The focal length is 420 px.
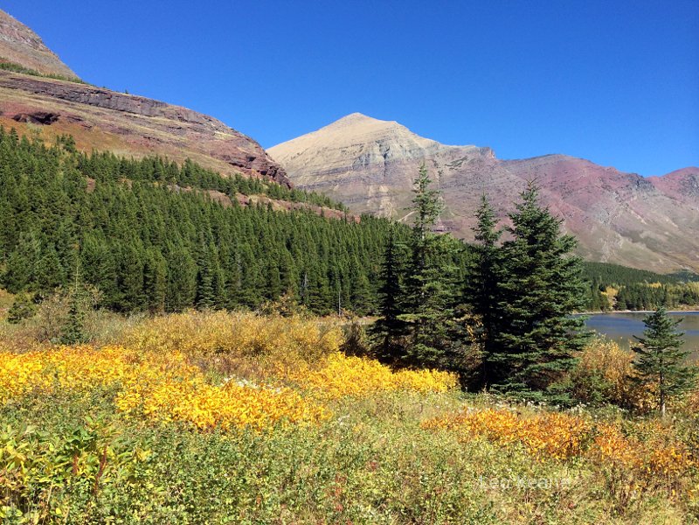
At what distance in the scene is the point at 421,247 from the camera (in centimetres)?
2084

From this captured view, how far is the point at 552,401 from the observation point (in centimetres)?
1698

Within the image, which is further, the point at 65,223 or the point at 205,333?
the point at 65,223

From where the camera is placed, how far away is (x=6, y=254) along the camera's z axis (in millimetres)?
48719

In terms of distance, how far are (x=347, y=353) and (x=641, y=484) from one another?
51.1 ft

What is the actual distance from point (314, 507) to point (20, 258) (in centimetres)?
5232

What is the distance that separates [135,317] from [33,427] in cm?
1925

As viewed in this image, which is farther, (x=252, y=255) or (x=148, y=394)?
(x=252, y=255)

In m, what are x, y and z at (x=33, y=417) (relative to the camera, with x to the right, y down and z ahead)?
(-5.07, 2.49, 6.68)

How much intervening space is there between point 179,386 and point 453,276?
1696 cm

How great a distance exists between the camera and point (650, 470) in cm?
761

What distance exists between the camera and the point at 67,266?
49.6 m

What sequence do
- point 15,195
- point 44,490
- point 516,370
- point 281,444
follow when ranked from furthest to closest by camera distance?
point 15,195, point 516,370, point 281,444, point 44,490

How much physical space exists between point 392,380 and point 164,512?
13602 millimetres

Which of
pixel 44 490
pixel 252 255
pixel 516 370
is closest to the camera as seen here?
pixel 44 490

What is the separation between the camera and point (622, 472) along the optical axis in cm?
725

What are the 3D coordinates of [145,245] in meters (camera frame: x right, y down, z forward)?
(-32.18, -2.69, 65.69)

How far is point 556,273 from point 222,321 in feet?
47.5

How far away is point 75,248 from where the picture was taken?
54969mm

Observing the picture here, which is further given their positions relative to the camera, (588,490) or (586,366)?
(586,366)

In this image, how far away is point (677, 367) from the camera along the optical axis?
54.3ft

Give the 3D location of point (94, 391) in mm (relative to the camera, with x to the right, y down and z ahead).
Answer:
(-5198, 2630, 8500)

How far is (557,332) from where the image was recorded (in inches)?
696
